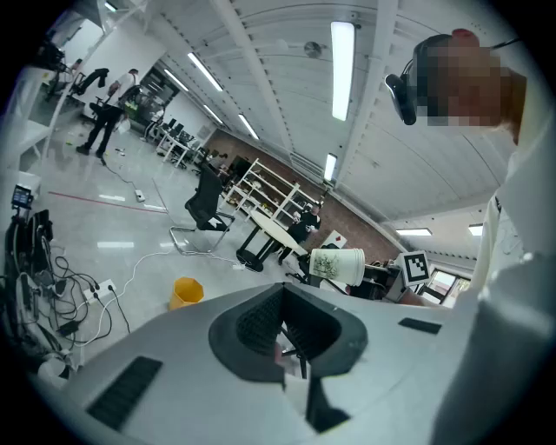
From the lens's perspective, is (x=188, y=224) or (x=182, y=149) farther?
(x=182, y=149)

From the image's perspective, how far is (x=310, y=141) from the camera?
3125mm

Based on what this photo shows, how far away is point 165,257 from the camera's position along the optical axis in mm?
1065

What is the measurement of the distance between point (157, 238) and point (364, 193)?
4.622 meters

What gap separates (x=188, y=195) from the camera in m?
2.741

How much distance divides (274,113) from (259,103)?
0.738 m

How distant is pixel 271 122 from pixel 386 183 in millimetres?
3546

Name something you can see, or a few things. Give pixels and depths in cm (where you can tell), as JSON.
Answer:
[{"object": "faceted yellow bin", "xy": [186, 292], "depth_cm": 84.4}, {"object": "glossy floor", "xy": [104, 227]}]

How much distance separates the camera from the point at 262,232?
14.644ft

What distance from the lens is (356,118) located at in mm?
1440

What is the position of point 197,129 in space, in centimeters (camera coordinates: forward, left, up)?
(476.4, 378.3, 418.6)

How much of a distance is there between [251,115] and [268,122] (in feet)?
2.549

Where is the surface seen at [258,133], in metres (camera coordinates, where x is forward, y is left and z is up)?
(4.778, 0.862, 3.578)

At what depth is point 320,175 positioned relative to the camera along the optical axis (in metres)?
4.245

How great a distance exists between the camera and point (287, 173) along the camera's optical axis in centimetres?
506.5

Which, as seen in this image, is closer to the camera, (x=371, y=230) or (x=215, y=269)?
(x=215, y=269)

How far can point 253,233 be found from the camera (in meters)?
2.179

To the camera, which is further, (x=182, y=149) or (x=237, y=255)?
(x=182, y=149)
